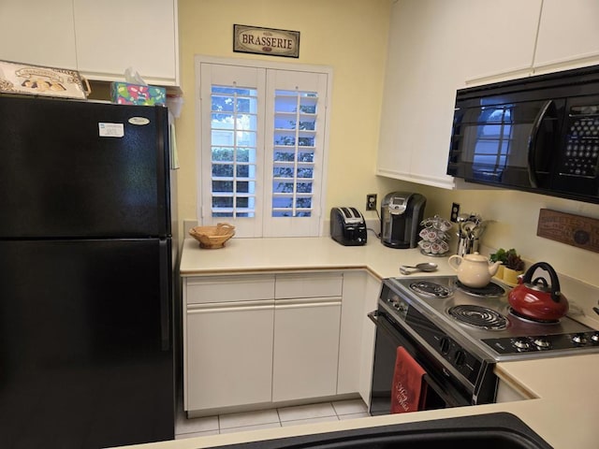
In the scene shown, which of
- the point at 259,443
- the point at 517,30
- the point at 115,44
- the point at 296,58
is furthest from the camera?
the point at 296,58

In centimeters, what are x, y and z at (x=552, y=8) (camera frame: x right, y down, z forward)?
(85, -72, 138)

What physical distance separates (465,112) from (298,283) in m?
1.14

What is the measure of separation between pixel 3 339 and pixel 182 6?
1.90m

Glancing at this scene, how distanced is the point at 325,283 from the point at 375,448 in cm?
138

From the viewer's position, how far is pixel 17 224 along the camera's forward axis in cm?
163

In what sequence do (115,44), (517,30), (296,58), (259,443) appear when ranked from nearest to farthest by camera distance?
(259,443), (517,30), (115,44), (296,58)

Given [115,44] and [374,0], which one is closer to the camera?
[115,44]

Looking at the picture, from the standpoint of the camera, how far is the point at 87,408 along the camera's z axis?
184cm

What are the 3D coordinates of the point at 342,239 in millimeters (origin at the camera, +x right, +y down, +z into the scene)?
(264, 96, 2557)

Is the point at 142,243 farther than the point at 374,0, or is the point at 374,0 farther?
the point at 374,0

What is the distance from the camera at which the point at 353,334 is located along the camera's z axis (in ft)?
7.50

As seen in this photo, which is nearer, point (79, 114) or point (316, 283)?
point (79, 114)

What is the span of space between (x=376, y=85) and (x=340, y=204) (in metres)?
0.81

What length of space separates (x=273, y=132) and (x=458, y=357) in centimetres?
169

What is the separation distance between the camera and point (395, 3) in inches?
99.5

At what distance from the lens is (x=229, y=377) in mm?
2174

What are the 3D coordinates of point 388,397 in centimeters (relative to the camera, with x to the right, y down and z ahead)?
(41, 80, 190)

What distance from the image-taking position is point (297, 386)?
7.48ft

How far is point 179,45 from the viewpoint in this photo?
2.14 meters

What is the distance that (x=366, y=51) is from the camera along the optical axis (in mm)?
2627

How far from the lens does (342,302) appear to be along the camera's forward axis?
7.35ft

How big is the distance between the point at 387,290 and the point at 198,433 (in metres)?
1.22
